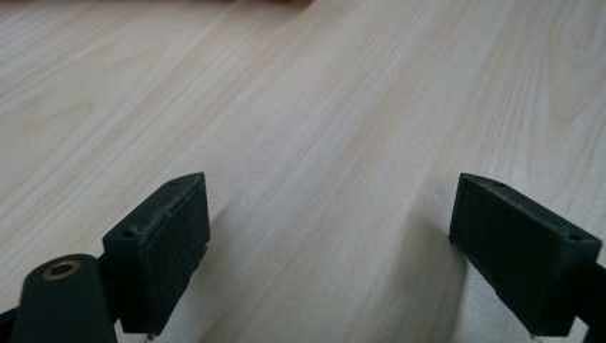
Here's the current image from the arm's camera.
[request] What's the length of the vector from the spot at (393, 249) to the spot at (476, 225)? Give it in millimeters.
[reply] Around 32 mm.
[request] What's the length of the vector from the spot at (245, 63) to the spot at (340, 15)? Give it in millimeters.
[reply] Around 58 mm.
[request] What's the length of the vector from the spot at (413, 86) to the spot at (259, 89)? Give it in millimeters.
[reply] Around 68 mm.
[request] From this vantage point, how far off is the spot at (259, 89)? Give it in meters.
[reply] Around 0.135 m.
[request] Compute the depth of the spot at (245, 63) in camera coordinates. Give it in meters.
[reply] Around 0.143 m.
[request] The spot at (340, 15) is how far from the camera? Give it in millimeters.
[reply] Around 159 mm.
